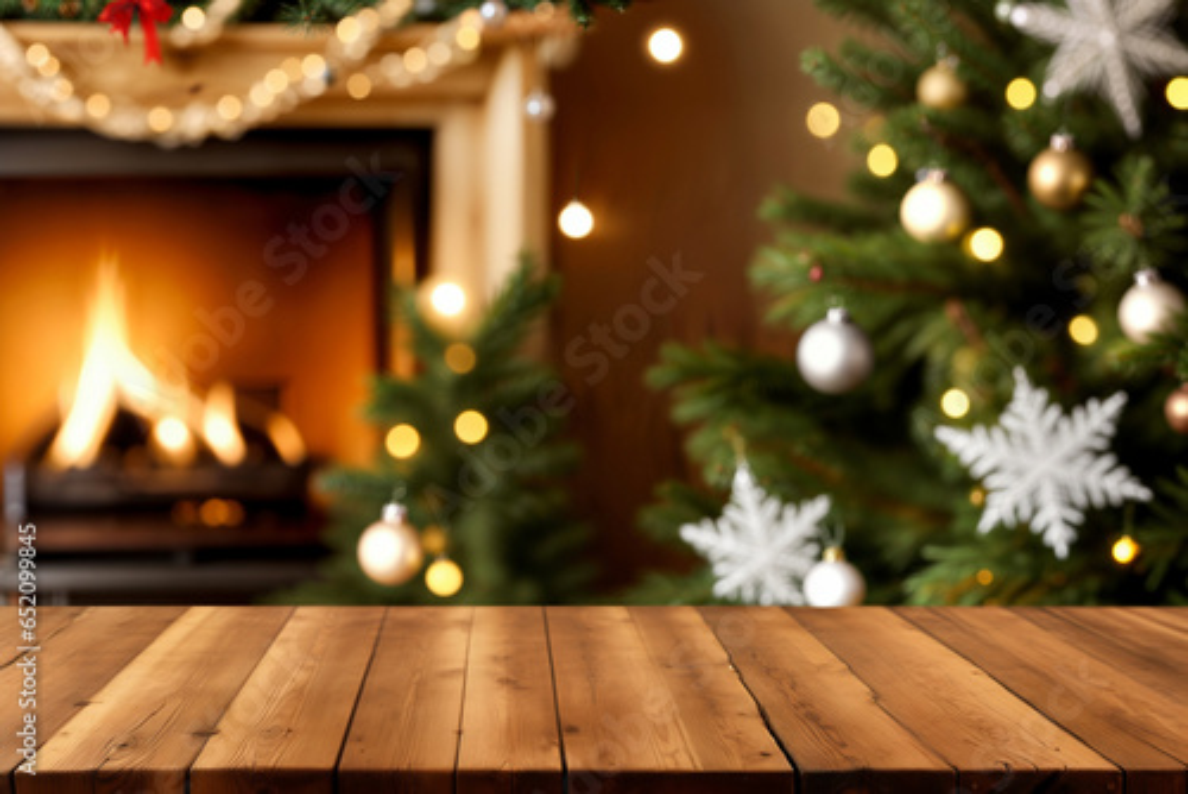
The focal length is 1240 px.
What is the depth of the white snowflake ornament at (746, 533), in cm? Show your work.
Opposite edges: (681, 525), (813, 565)
True span ≈ 16.8 cm
Span in pixels = √((813 − 681)² + (565 − 525)²) = 138 px
Distance = focal length × true span / span in pixels = 1240 × 16.8 / 138 = 151.0 cm
